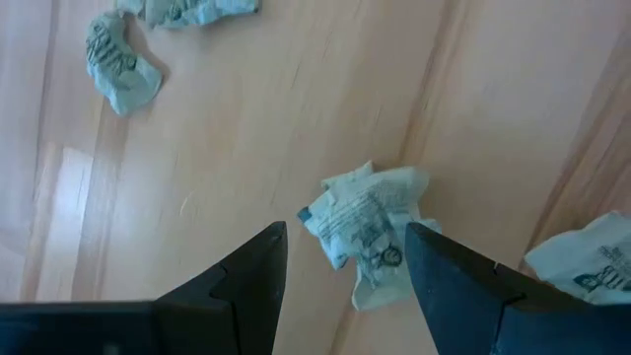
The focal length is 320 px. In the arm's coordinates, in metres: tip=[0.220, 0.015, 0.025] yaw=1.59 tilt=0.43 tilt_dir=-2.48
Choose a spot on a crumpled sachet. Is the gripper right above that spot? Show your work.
Crumpled sachet: at (368, 229)
Going straight down, the gripper lands at: (353, 231)
Offset right in the image ≈ 0.006 m
Offset up in the image ≈ 0.001 m
Image right, in the arm's axes = (cos(yaw), sin(yaw)) = (cos(1.59), sin(1.59)) = (-0.019, 1.000)
Image up, in the arm's axes = (-sin(yaw), cos(yaw)) = (-1.000, -0.019)
Move = offset right × image right + offset up × image up = 0.006 × (-0.019, 1.000) + 0.001 × (-1.000, -0.019) = (-0.001, 0.006) m
Goal = tip + move = (0.220, 0.015) + (-0.001, 0.006) = (0.219, 0.021) m
Length of the move = √((-0.001)² + 0.006²) = 0.006 m
Lined up (within 0.02 m)? 0.006 < 0.02, so yes
